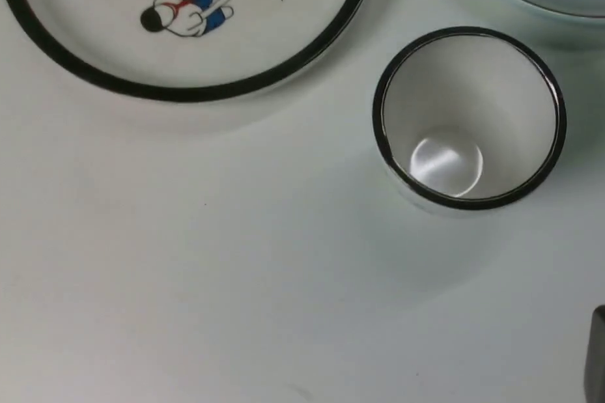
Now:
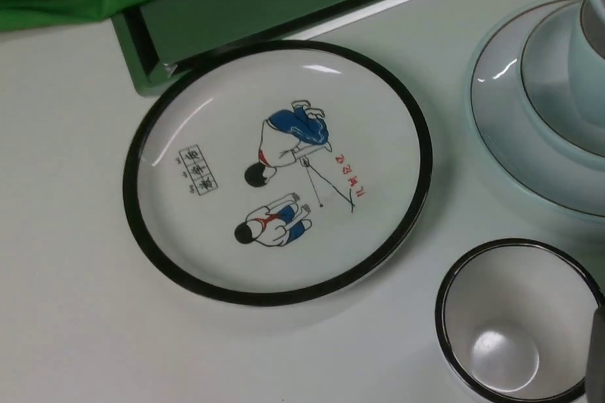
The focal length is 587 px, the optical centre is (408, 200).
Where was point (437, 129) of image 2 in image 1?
out of view
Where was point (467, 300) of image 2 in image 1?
[410, 98]
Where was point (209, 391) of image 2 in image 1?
[123, 195]
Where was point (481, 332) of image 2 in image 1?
[424, 139]
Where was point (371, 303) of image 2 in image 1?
[305, 105]
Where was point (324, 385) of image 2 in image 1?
[253, 191]
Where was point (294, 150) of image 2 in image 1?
out of view
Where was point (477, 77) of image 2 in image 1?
out of view
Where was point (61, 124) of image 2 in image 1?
out of view
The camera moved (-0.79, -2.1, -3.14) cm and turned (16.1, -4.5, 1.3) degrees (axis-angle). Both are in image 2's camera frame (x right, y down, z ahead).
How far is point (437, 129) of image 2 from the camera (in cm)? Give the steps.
In image 1: out of view, so can't triangulate
Depth by eye ≈ 40.2 cm
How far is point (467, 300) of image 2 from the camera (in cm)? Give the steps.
In image 1: (410, 98)
Lens distortion: small
Without the rotation = (410, 98) rotated by (-16.1, 4.5, -1.3) degrees = (456, 264)
Parallax in y = 264 - 300 = -36 px
Pixels from centre = 264 - 200 = 64 px
Depth = (focal length × move down - pixels from centre × move ahead) / parallax = (587 × (-2.1) - 64 × (-3.14)) / (-36) = (-1232.7 - (-200.96)) / (-36) = -1031.74 / (-36) = 28.7 cm
